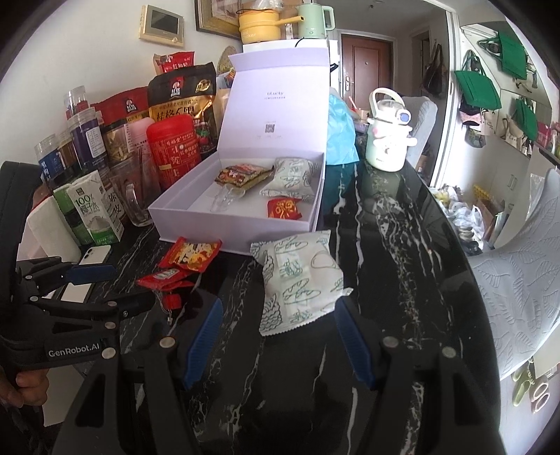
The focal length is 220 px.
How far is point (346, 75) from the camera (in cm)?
279.9
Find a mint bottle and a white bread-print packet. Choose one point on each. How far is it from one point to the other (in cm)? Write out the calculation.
Mint bottle: at (387, 140), depth ~ 36.9 cm
White bread-print packet: at (298, 280), depth ~ 18.2 cm
Difference across the image ~ 32.2 cm
Depth difference = 36.9 - 18.2 = 18.7 cm
Total distance = sqrt(difference across the image**2 + depth difference**2) = sqrt(32.2**2 + 18.7**2) = 37.2 cm
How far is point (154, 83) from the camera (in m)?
0.371
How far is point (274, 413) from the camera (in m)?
0.130
